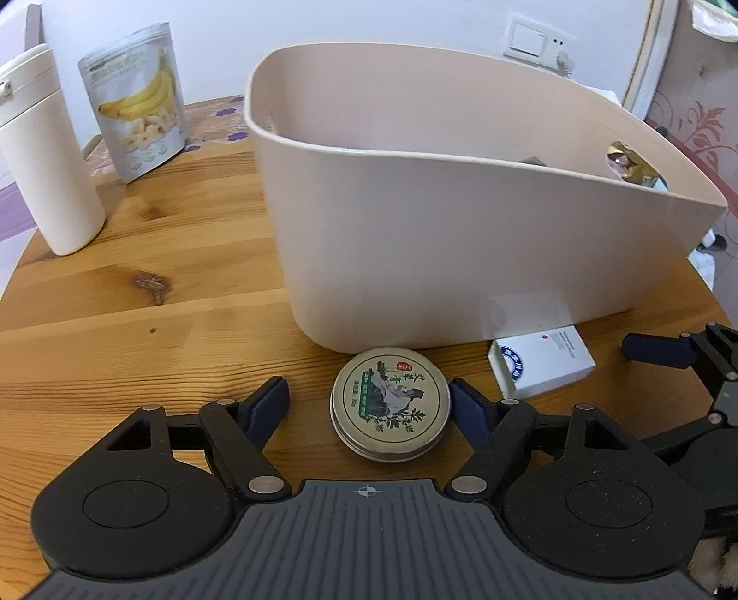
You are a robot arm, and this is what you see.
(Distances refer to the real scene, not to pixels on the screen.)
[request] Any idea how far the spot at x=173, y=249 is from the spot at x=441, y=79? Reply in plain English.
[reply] The actual distance between the spot at x=173, y=249 and the spot at x=441, y=79 is close to 0.240m.
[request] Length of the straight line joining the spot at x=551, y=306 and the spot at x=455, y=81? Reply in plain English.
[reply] The distance separating the spot at x=551, y=306 and the spot at x=455, y=81 is roughly 0.197m.
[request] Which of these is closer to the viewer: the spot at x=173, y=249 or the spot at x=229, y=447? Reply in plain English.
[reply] Between the spot at x=173, y=249 and the spot at x=229, y=447, the lens is nearest to the spot at x=229, y=447.
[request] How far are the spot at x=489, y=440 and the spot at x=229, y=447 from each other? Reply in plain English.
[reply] A straight line from the spot at x=489, y=440 to the spot at x=229, y=447 would be 0.064m long.
